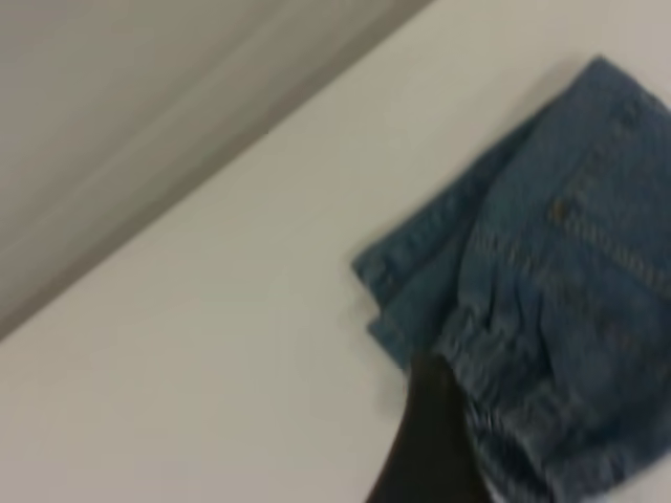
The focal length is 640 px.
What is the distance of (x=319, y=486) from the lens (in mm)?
483

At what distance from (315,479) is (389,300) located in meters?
0.15

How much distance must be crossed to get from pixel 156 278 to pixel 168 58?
0.579 feet

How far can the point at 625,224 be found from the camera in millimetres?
431

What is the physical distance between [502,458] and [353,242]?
0.19m

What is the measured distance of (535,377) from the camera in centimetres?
41.5

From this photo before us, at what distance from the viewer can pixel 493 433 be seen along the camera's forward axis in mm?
422

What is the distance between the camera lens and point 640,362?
16.27 inches

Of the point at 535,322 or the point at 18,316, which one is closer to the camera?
the point at 535,322

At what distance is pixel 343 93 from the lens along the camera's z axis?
533mm

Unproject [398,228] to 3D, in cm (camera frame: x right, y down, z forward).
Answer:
(4.4, -2.3, 49.6)

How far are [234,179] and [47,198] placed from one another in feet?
0.50

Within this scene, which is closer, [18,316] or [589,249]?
[589,249]

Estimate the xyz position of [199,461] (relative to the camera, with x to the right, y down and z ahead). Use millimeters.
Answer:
(-111, 158, 504)

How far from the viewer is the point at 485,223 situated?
1.493 feet

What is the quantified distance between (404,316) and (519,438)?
0.11 meters

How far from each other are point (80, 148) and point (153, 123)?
6.1cm

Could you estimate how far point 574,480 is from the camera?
1.283ft

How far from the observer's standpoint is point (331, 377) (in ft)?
1.62

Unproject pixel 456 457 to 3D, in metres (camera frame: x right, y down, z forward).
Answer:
(0.016, 0.028, 0.090)
